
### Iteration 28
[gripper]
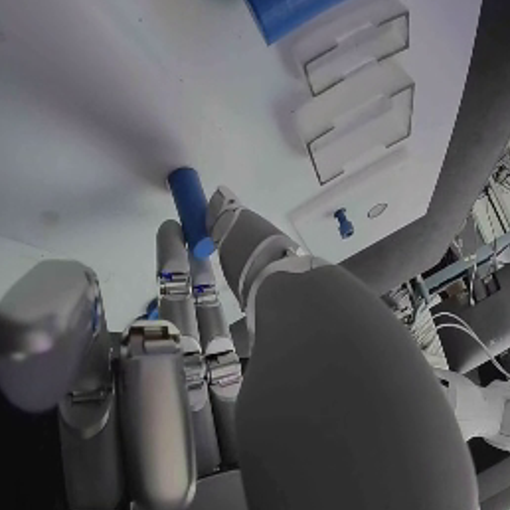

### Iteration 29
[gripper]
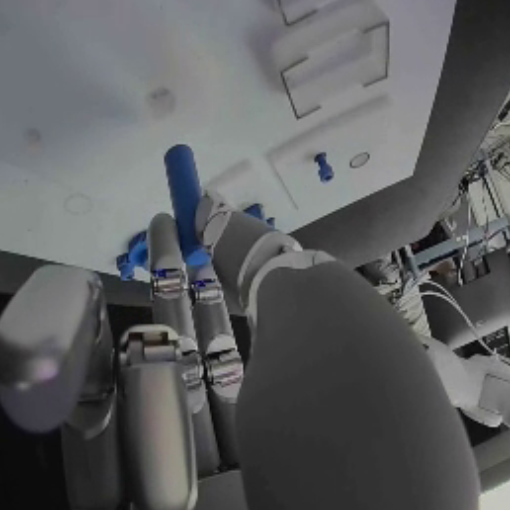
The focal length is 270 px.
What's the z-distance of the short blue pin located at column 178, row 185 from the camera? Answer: 13.9 centimeters
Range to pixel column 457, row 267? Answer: 127.0 centimeters
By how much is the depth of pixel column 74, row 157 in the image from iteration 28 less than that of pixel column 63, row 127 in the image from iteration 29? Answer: 2.2 centimeters
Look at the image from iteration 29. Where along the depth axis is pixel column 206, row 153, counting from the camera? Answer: 20.4 centimeters
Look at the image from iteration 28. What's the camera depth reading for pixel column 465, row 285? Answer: 126.4 centimeters
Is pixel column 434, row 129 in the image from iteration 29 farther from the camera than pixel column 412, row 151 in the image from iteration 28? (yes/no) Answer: Yes
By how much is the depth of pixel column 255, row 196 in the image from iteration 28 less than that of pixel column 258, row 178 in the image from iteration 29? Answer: 5.8 centimeters
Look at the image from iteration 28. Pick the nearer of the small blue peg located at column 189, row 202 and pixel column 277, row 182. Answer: The small blue peg located at column 189, row 202
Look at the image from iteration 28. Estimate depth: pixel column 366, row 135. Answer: 14.9 centimeters
